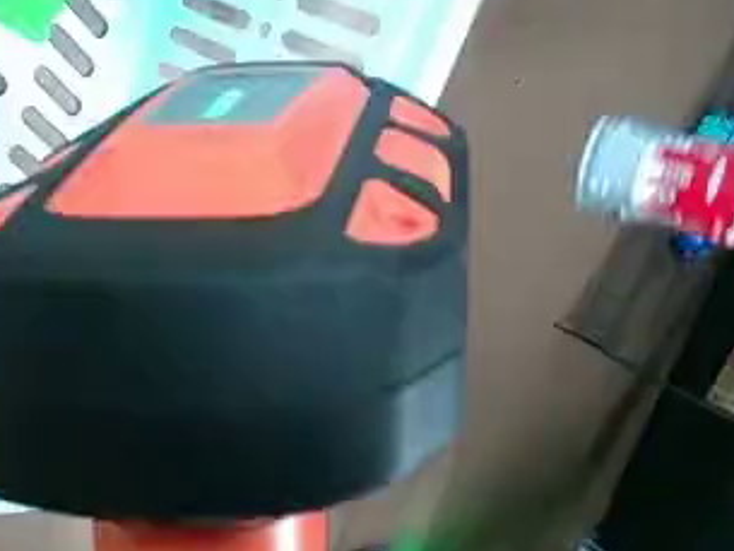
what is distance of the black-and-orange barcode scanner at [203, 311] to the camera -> Roughly 8.1 centimeters from the viewpoint.
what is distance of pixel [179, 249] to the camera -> Roughly 8.5 centimeters from the viewpoint.
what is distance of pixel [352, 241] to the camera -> Roughly 8.8 centimeters from the viewpoint.
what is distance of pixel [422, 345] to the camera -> Roughly 9.0 centimeters from the viewpoint.
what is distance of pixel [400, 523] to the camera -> Roughly 99.8 centimeters from the viewpoint.
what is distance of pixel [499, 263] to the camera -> Roughly 90.7 centimeters from the viewpoint.
